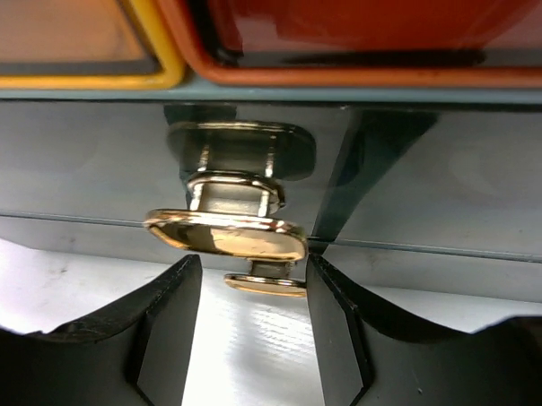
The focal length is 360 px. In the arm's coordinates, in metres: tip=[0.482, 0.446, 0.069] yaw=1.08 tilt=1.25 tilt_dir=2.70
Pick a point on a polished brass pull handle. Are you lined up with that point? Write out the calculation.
Polished brass pull handle: at (226, 235)
Spot straight below the gripper: (251, 263)
Error right in the image ~ 0.004 m
Error up in the image ~ -0.010 m, after correcting for the viewing angle (in raw pixels, the point is above the landing spot)
Image right, in the arm's axes = (cos(yaw), sin(yaw)) = (cos(1.08), sin(1.08)) = (0.471, 0.882)
Image up, in the arm's axes = (-sin(yaw), cos(yaw)) = (-0.882, 0.471)
Move = error right * image right + error up * image up = 0.004 * (0.471, 0.882) + (-0.010) * (-0.882, 0.471) = (0.011, -0.001) m
Goal = tip + move = (0.482, 0.446) + (0.011, -0.001) = (0.493, 0.445) m
Length of the move = sqrt(0.011**2 + (-0.001)**2) = 0.011 m
Lined up (within 0.02 m)? 0.011 < 0.02, so yes
